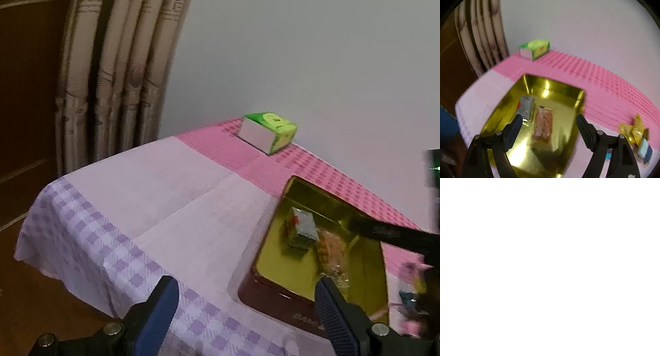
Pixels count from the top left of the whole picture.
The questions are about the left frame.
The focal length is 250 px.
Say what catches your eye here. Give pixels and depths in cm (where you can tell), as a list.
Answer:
- clear-wrapped biscuit pack [330, 253]
- silver packet [300, 232]: 31.7 cm
- checked tablecloth [138, 192]: 33.5 cm
- green tissue box [269, 132]: 53.6 cm
- gold tin [270, 256]: 30.2 cm

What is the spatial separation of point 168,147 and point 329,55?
1.537ft

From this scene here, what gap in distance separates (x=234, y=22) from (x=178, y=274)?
2.385 ft

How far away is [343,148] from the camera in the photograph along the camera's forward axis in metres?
0.603

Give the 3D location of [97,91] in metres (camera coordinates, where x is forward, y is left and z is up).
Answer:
(0.692, 0.394, 0.287)

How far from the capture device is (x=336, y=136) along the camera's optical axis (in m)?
0.606

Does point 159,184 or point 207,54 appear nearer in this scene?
point 159,184

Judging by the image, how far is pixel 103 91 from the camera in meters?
0.701

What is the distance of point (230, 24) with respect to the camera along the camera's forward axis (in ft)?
2.187

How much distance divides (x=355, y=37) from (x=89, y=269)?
2.363ft

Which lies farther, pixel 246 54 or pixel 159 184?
pixel 246 54

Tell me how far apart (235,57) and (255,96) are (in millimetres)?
142

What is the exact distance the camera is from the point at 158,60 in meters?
0.801

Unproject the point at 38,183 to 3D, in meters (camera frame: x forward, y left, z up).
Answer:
(0.782, 0.725, 0.008)

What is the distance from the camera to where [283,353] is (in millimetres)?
192

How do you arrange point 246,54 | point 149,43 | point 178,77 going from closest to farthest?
point 246,54, point 149,43, point 178,77

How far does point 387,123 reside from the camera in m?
0.512

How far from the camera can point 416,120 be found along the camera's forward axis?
1.512 ft
